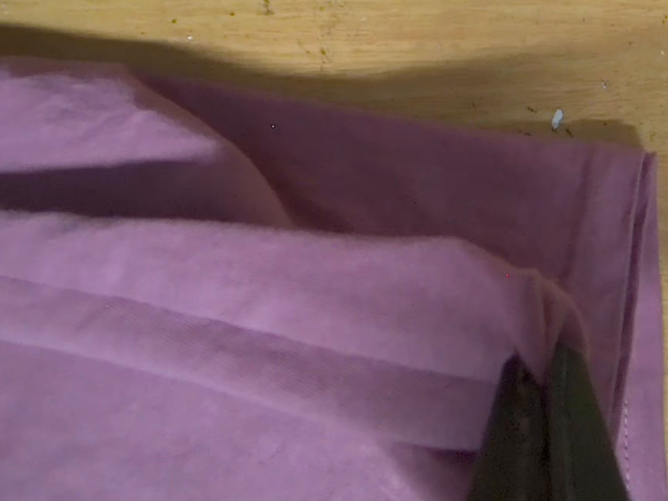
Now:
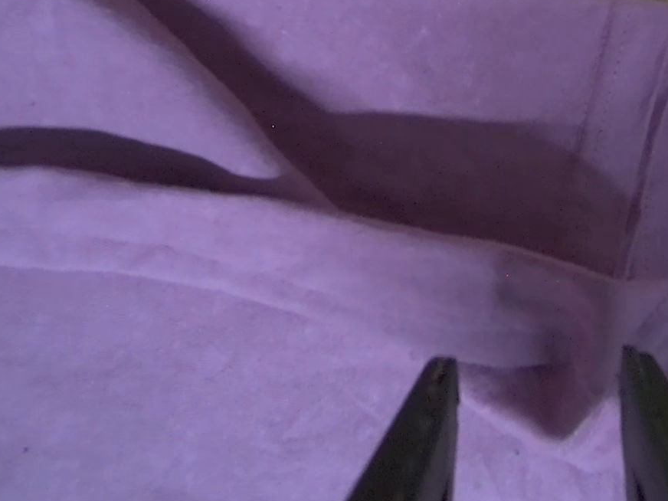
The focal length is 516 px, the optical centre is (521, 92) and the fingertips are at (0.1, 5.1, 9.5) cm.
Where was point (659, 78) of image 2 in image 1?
[633, 207]
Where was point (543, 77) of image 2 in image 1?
[536, 205]
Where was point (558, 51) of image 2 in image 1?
[548, 184]
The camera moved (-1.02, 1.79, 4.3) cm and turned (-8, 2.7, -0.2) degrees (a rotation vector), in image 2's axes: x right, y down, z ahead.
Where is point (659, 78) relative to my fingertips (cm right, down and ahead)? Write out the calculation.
Match in image 1: (633, 207)
Lens distortion: small, but non-square pixels can throw off triangulation
Depth by eye ≈ 16.1 cm
Right of the camera = (x - centre x) × depth / focal length = (659 - 521) × 16.1 / 516 = 4.3 cm
Down from the camera = (y - centre y) × depth / focal length = (78 - 92) × 16.1 / 516 = -0.4 cm
From the fingertips = (right, down, depth) - fingertips = (4.3, -0.4, 16.1) - (0.1, 5.1, 9.5) = (4.2, -5.5, 6.6) cm
If I closed now, would that point be between the fingertips? no
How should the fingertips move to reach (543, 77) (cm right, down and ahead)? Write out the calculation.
Match in image 1: (536, 205)
Lens distortion: small, but non-square pixels can throw off triangulation
Depth by eye ≈ 15.7 cm
Right of the camera = (x - centre x) × depth / focal length = (543 - 521) × 15.7 / 516 = 0.7 cm
Down from the camera = (y - centre y) × depth / focal length = (77 - 92) × 15.7 / 516 = -0.5 cm
From the fingertips = (right, down, depth) - fingertips = (0.7, -0.5, 15.7) - (0.1, 5.1, 9.5) = (0.6, -5.6, 6.2) cm
If I closed now, would that point be between the fingertips? no
